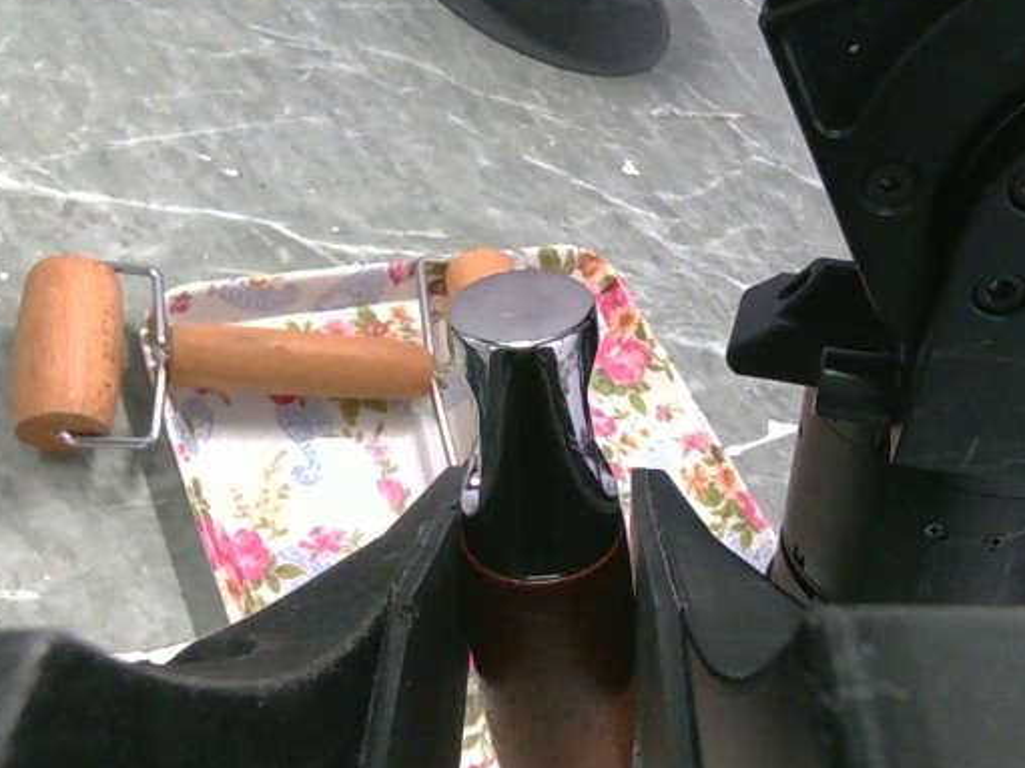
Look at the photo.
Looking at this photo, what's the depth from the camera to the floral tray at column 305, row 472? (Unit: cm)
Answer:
Its depth is about 31 cm.
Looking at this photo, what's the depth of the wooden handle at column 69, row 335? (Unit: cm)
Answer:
Its depth is about 27 cm.
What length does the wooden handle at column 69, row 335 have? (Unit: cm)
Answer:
Estimated 6 cm.
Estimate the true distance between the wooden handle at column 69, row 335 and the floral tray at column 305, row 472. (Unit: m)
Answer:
I get 0.09 m.
